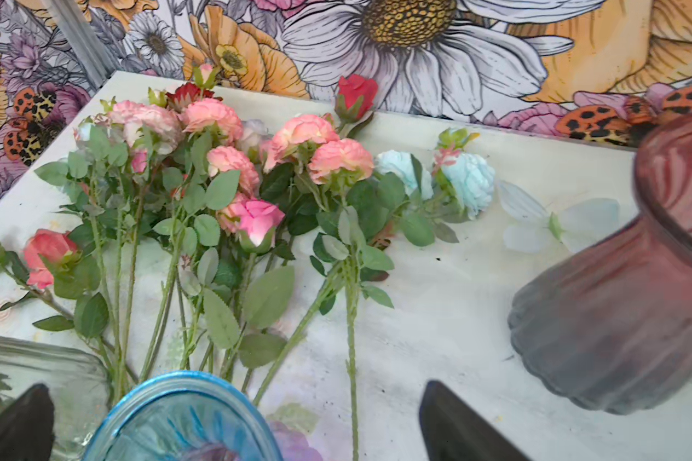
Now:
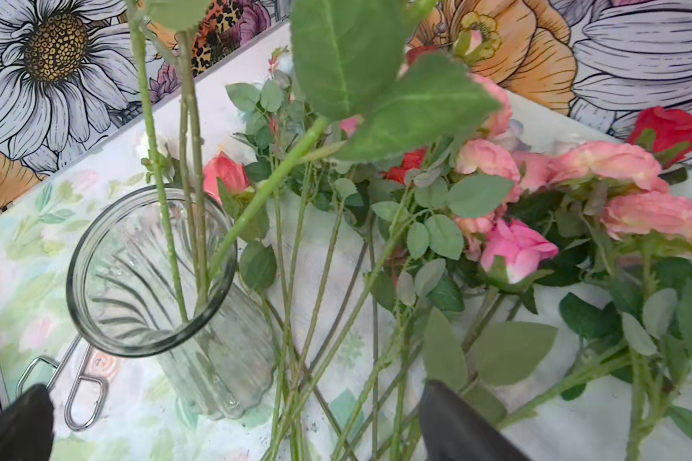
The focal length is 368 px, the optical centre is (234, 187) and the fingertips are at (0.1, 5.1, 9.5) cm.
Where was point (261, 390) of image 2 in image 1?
[100, 425]
